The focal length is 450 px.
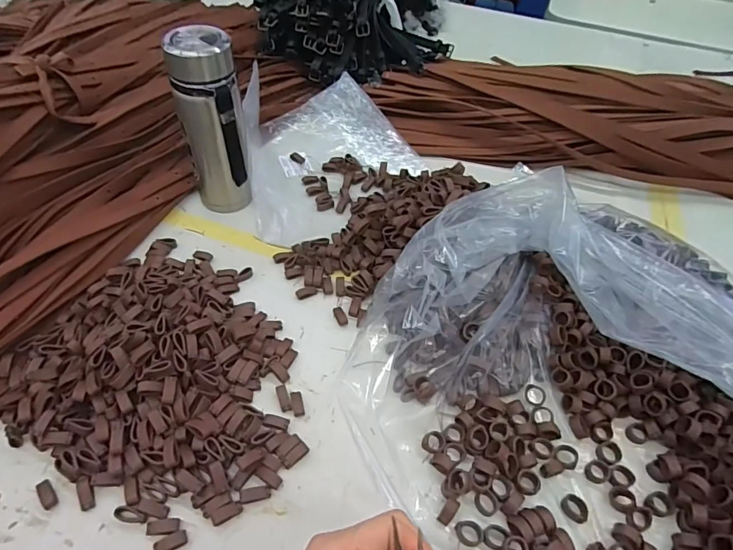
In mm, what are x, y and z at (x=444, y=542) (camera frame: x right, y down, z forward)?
(58, 205, 346)

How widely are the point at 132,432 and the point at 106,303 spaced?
5.68 inches

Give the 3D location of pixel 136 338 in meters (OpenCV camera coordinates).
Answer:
(-0.212, 0.058, 0.395)

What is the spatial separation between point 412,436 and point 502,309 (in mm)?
154

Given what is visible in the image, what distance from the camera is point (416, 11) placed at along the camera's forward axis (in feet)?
3.060

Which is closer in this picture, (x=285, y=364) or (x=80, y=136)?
(x=285, y=364)

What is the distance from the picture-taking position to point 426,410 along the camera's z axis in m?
0.412

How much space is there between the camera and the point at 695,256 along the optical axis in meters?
0.525

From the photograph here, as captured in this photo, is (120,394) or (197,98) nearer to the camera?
(120,394)

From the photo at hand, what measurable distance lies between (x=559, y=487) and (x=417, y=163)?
426mm

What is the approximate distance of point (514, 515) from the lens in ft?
1.171

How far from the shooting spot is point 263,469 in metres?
0.358

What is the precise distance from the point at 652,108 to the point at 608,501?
20.79 inches

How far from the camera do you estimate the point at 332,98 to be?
2.221ft

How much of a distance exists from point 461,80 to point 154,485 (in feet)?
2.243

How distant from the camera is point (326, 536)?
0.235 m

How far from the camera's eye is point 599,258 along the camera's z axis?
1.268 feet

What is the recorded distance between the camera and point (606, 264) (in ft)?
1.259

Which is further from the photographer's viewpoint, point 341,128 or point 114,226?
point 341,128

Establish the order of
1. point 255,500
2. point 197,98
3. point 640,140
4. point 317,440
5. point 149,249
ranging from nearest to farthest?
1. point 255,500
2. point 317,440
3. point 197,98
4. point 149,249
5. point 640,140

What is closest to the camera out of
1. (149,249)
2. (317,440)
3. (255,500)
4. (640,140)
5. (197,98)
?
(255,500)

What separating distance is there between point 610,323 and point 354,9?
2.046 feet

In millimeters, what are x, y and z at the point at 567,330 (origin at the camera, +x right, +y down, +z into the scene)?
(198, 55, 461)
